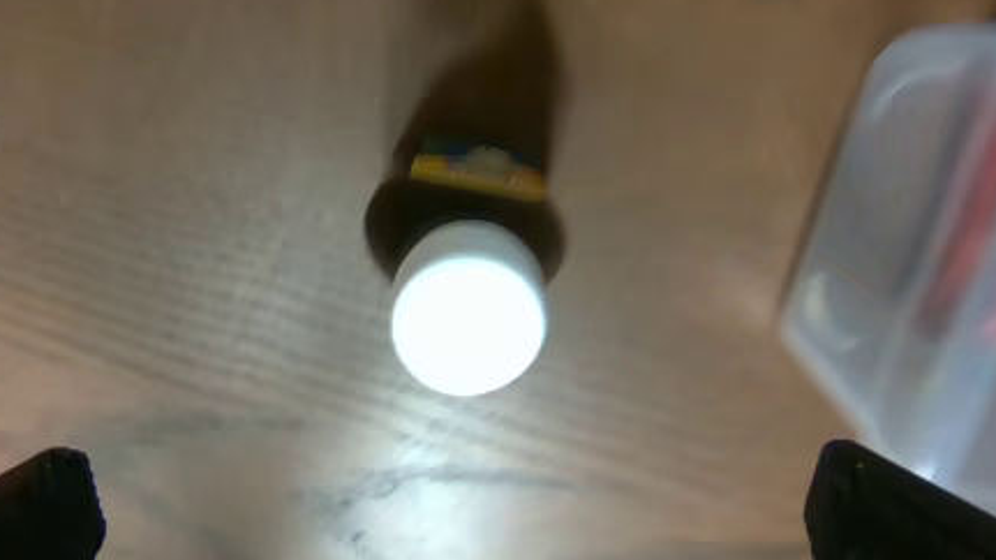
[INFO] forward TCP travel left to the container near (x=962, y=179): 156 mm.
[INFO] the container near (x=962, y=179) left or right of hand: Right.
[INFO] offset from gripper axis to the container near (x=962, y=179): Right: 174 mm, down: 24 mm.
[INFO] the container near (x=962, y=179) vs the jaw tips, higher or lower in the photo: Higher.
